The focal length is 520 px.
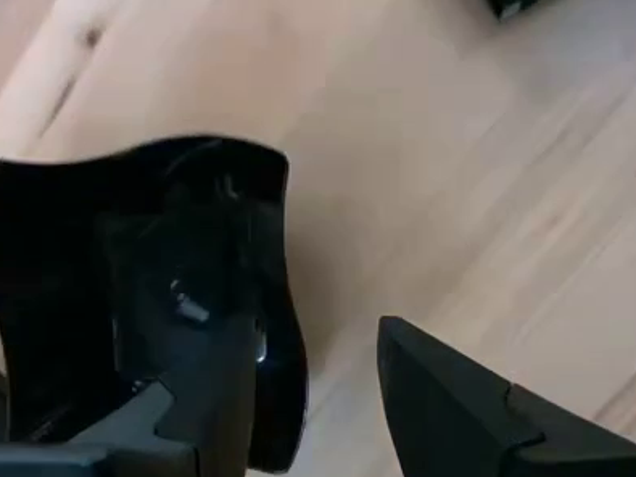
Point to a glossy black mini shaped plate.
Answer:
(81, 232)

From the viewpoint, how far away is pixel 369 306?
16.4 centimetres

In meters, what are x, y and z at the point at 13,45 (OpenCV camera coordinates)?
(-0.104, -0.066, 0.172)

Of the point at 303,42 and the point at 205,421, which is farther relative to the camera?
the point at 303,42

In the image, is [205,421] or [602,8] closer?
[205,421]

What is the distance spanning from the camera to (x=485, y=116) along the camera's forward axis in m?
0.16

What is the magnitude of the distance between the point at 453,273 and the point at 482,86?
55 millimetres

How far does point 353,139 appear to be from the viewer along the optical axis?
16.1cm

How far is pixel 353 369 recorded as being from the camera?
0.17 meters

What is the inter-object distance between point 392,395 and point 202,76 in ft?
0.39

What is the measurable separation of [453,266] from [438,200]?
2.0 centimetres

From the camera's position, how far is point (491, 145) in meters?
0.16

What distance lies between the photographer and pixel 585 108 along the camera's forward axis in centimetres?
15.4

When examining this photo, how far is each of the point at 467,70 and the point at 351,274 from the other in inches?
2.72

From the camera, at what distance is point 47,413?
14.5 cm

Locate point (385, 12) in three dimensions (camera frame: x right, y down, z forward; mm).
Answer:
(20, -67, 158)

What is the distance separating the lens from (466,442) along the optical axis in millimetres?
70
